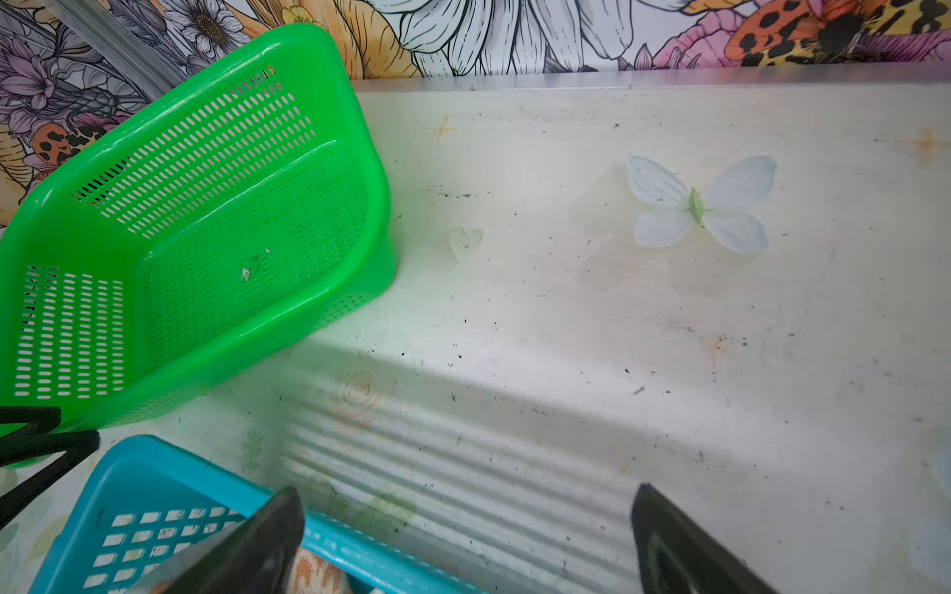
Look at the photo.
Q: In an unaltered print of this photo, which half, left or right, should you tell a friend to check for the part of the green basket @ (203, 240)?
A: left
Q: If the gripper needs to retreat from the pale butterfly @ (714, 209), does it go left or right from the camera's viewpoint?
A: left
